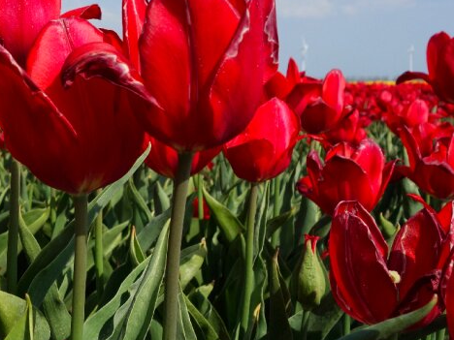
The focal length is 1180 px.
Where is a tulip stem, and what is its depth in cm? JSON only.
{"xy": [248, 259], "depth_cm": 76.0}
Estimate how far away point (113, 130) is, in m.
0.453
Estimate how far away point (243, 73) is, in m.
0.429
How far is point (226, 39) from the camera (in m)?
0.429
